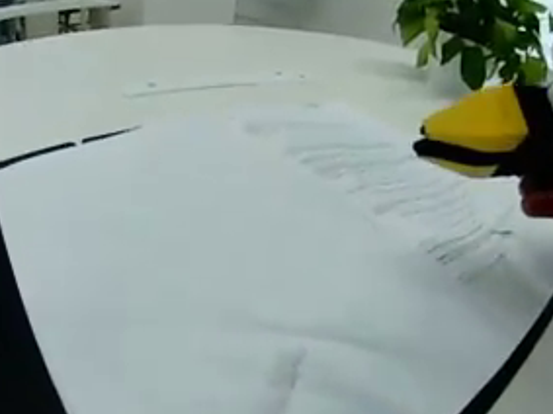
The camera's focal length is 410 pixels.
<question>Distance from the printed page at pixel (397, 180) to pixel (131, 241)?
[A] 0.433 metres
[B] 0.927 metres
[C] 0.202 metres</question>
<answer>[C]</answer>
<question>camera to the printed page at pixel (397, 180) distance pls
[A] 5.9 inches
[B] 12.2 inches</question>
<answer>[B]</answer>
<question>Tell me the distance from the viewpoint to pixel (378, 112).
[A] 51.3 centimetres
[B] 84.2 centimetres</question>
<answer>[A]</answer>
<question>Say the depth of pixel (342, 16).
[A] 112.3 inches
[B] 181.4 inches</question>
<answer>[A]</answer>
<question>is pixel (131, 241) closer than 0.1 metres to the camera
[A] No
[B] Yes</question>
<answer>[A]</answer>
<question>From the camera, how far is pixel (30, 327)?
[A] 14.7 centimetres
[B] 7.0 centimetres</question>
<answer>[A]</answer>
